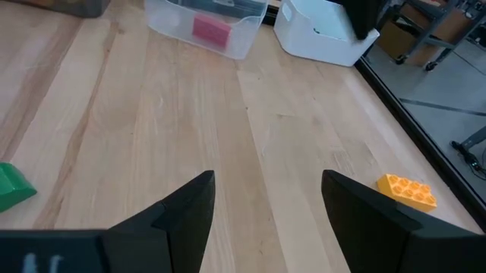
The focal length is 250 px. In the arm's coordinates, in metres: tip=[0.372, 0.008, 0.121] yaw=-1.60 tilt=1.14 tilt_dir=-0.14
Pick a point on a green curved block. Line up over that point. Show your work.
Green curved block: pixel (17, 189)
Where the gripper would land: (221, 264)
Gap right in the image ≈ -0.151 m
Gap up in the image ≈ 0.030 m
Image right, in the arm's axes = (cos(yaw), sin(yaw)) = (cos(-1.60), sin(-1.60)) = (-0.029, -1.000)
Image up, in the arm's axes = (-sin(yaw), cos(yaw)) = (1.000, -0.029)
Move = gap right · image right + gap up · image up = -0.151 · (-0.029, -1.000) + 0.030 · (1.000, -0.029) = (0.034, 0.150) m
Goal = tip + move = (0.372, 0.008) + (0.034, 0.150) = (0.406, 0.158) m
Distance to move = √(0.034² + 0.150²) = 0.154 m
Lined up before the move (within 0.02 m)? 0.154 ≥ 0.02, so no
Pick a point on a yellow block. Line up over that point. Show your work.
Yellow block: pixel (411, 192)
Where the gripper would land: (221, 264)
Gap right in the image ≈ 0.217 m
Gap up in the image ≈ 0.092 m
Image right, in the arm's axes = (cos(yaw), sin(yaw)) = (cos(-1.60), sin(-1.60)) = (-0.029, -1.000)
Image up, in the arm's axes = (-sin(yaw), cos(yaw)) = (1.000, -0.029)
Move = gap right · image right + gap up · image up = 0.217 · (-0.029, -1.000) + 0.092 · (1.000, -0.029) = (0.086, -0.220) m
Goal = tip + move = (0.372, 0.008) + (0.086, -0.220) = (0.458, -0.212) m
Distance to move = √(0.086² + (-0.220)²) = 0.236 m
Lined up before the move (within 0.02 m)? 0.236 ≥ 0.02, so no
